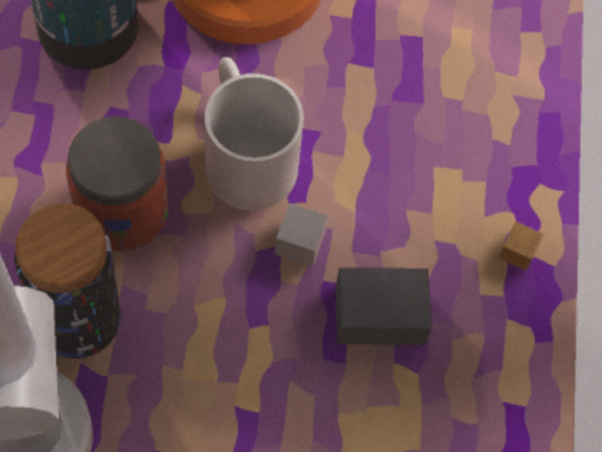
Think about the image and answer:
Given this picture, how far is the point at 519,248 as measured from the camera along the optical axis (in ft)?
3.868

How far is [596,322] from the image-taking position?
79.37 inches

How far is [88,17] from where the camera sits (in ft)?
3.863

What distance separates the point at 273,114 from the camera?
1.201 metres

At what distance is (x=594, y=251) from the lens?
2057 millimetres

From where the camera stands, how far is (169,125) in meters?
1.234

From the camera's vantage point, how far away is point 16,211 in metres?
1.195

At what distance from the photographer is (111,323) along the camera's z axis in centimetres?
111.9

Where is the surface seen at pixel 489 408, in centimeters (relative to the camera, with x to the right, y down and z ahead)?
(14.4, 13.9, 115.1)

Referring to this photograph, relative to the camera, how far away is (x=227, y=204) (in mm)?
1208
